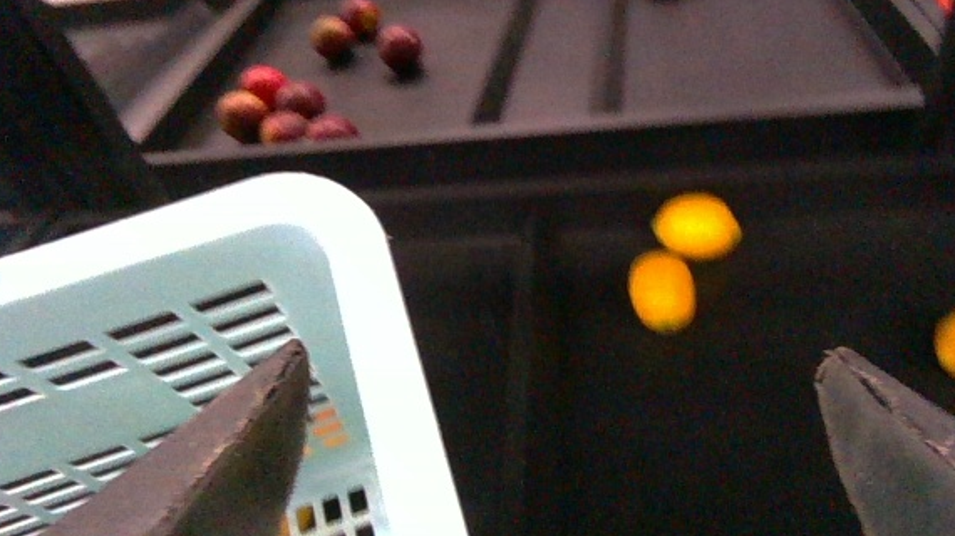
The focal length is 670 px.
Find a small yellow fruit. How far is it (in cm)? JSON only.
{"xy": [662, 290], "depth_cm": 67.0}
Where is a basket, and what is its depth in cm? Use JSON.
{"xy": [118, 327], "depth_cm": 23.0}
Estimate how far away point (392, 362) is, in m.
0.18
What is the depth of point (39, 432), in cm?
25.9
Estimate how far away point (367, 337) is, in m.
0.19
